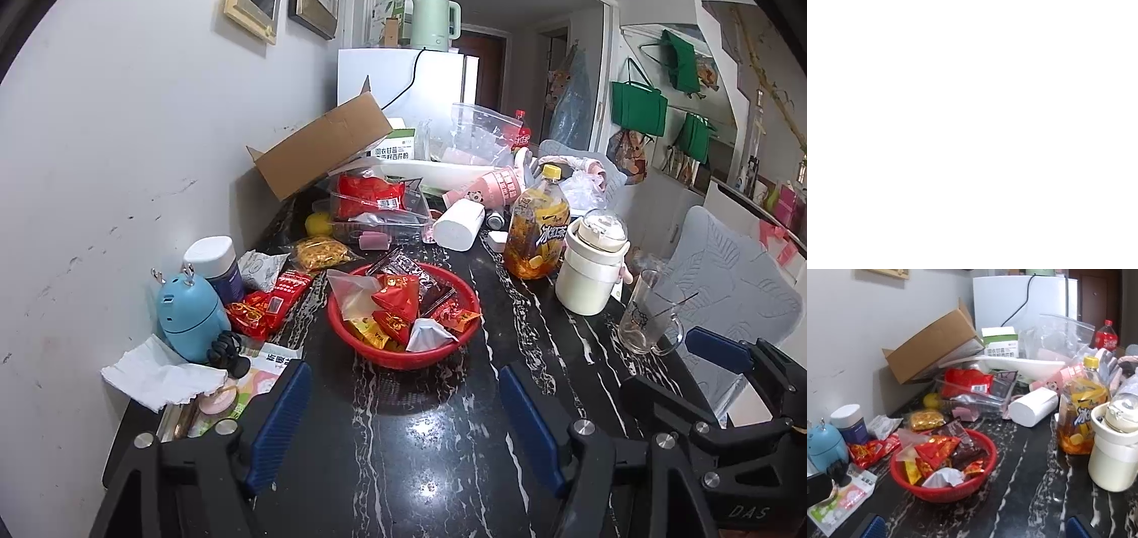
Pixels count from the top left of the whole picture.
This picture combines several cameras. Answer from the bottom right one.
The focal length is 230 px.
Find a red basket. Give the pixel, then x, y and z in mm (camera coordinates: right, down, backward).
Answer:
(943, 494), at (-41, 127, -302)

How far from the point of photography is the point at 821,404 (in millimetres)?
447

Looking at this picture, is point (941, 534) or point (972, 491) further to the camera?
point (972, 491)

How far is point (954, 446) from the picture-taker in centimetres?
38.0

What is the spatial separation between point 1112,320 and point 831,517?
13.398ft

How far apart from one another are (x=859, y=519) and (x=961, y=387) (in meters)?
0.40

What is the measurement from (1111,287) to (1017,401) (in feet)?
12.16

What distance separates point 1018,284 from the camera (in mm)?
988

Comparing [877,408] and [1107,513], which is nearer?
[1107,513]

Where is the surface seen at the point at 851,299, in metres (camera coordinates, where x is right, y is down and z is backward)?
(-0.305, -0.285, -0.495)

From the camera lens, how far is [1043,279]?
37.14 inches

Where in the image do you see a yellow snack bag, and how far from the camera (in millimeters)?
[926,421], 563 millimeters

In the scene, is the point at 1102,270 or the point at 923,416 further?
the point at 1102,270

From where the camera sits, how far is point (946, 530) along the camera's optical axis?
293 millimetres

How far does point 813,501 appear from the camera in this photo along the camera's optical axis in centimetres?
11.0

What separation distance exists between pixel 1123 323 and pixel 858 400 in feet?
12.49

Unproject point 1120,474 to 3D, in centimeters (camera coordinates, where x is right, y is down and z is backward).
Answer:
(24.1, 10.4, -30.4)

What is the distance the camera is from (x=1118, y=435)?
0.27m

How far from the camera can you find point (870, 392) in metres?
0.60
